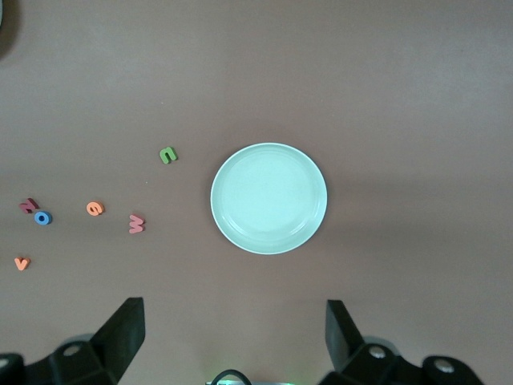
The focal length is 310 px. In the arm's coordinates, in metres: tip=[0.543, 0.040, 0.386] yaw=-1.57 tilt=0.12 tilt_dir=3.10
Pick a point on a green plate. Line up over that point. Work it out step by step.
Green plate: at (269, 199)
Where the gripper would land: (251, 175)
Offset right in the image ≈ 0.032 m
Offset up in the image ≈ -0.042 m
Image right, in the arm's axes = (cos(yaw), sin(yaw)) = (cos(-1.57), sin(-1.57)) = (0.001, -1.000)
Image up, in the arm's axes = (-sin(yaw), cos(yaw)) = (1.000, 0.001)
Move = offset right * image right + offset up * image up = 0.032 * (0.001, -1.000) + (-0.042) * (1.000, 0.001) = (-0.042, -0.032) m
Target = tip + move = (0.543, 0.040) + (-0.042, -0.032) = (0.501, 0.008) m
Length of the move = sqrt((-0.042)^2 + (-0.032)^2) = 0.053 m
Lined up before moving (within 0.02 m)? 0.053 >= 0.02, so no
